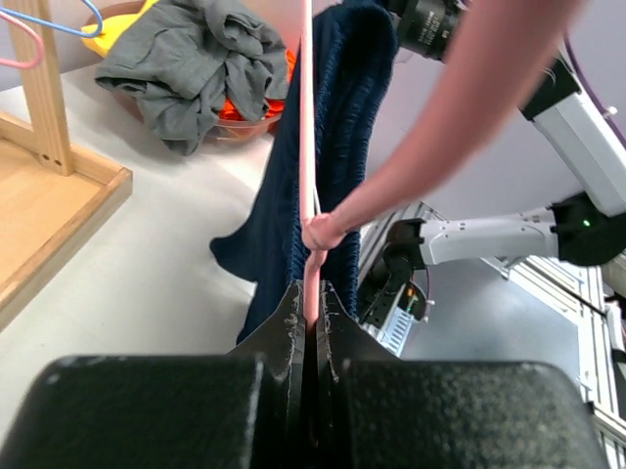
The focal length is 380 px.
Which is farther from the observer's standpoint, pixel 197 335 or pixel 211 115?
pixel 211 115

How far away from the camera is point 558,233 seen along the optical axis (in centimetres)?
49.3

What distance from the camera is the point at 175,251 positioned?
61.9 centimetres

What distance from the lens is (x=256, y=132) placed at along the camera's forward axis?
31.92 inches

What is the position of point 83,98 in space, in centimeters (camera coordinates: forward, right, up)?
(75.4, -46.7, 27.3)

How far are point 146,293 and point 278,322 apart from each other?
0.525 metres

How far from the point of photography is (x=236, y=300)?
0.605m

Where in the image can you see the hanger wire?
(308, 147)

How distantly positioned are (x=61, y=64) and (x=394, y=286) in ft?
2.636

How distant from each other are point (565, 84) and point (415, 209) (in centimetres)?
53.9

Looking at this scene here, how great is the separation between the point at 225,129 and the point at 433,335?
56.9 centimetres

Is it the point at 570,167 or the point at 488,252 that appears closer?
the point at 570,167

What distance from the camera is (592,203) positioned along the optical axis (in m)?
0.476

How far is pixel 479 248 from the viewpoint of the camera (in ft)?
1.890

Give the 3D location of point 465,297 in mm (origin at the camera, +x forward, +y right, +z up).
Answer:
(802, 313, -133)

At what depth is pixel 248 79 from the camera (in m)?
0.736

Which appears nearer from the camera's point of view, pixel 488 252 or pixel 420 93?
pixel 488 252

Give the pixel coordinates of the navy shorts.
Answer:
(342, 108)

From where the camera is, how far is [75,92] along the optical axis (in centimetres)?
75.6
